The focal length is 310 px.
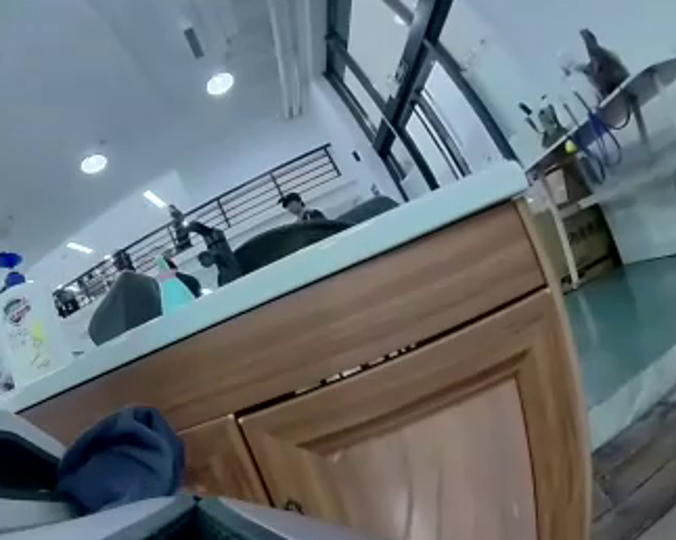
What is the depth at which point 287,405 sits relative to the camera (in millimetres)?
228

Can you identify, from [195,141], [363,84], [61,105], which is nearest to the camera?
[61,105]

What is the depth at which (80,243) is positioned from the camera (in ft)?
16.702

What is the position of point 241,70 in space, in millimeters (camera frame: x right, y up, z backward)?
(-1362, 3527, -5187)

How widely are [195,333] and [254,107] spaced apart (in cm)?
682.5

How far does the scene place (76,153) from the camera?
4210 mm

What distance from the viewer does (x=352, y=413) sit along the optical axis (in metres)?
0.233

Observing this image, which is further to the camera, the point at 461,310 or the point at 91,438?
the point at 461,310

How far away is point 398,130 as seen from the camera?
15.650 feet

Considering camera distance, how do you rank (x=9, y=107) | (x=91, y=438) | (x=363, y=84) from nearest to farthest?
(x=91, y=438), (x=9, y=107), (x=363, y=84)

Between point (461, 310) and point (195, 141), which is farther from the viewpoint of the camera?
point (195, 141)

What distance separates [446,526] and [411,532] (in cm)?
3.3

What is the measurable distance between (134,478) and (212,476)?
10.9cm

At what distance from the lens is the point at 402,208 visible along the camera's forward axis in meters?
0.262

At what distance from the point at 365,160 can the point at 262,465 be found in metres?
5.928

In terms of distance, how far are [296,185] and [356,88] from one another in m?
2.056

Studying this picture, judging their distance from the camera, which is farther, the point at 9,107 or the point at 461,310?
the point at 9,107

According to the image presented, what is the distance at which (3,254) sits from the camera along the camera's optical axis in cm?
27.8

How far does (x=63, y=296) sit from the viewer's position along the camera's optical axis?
15.936ft

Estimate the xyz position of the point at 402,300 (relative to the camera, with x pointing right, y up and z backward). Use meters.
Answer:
(0.049, -0.022, -0.255)

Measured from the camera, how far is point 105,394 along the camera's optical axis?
210 millimetres

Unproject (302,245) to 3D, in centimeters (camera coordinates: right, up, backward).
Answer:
(-8.8, 6.3, -84.2)

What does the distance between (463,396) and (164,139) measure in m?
6.544
